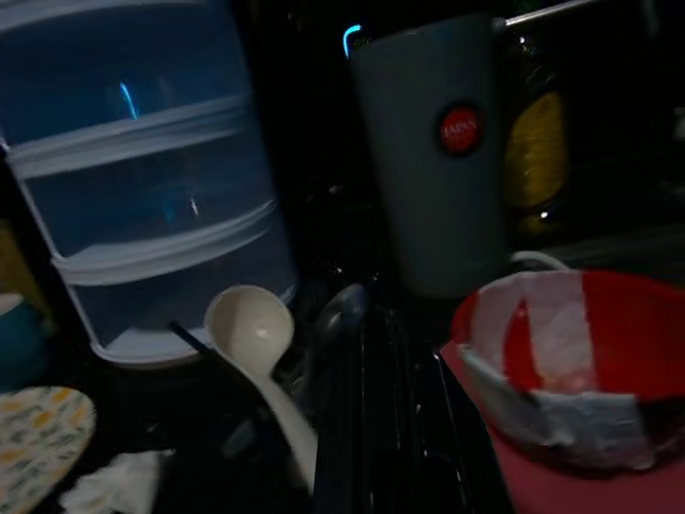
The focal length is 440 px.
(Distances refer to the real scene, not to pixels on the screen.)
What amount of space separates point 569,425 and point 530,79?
42.9 centimetres

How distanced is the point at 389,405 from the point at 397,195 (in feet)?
1.097

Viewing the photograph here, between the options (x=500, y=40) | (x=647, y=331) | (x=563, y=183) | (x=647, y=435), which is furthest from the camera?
(x=563, y=183)

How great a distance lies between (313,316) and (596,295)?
0.235m

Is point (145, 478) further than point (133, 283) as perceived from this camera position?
No

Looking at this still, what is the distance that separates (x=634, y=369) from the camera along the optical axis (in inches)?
10.16

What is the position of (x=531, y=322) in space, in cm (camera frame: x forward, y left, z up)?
(29.1, -12.5, -4.6)

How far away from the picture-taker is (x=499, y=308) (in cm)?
28.5

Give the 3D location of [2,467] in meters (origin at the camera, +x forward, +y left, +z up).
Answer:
(0.310, 0.245, -0.153)

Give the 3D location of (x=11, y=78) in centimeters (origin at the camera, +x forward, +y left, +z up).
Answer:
(36.5, 28.2, 14.8)

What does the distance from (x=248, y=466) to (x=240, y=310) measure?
0.144 metres

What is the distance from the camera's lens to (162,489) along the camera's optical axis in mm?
266

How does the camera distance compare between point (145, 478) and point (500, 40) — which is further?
point (500, 40)

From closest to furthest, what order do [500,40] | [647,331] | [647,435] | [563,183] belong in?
[647,435]
[647,331]
[500,40]
[563,183]

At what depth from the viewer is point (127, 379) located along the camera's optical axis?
393mm

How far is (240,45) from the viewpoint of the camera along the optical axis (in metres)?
0.427

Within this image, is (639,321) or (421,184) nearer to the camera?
(639,321)

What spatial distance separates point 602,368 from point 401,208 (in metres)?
0.204

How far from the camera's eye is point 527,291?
287 mm

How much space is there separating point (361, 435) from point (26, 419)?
405 mm

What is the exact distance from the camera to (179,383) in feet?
1.219

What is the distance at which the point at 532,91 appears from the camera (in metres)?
0.502

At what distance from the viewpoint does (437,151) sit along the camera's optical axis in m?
0.360
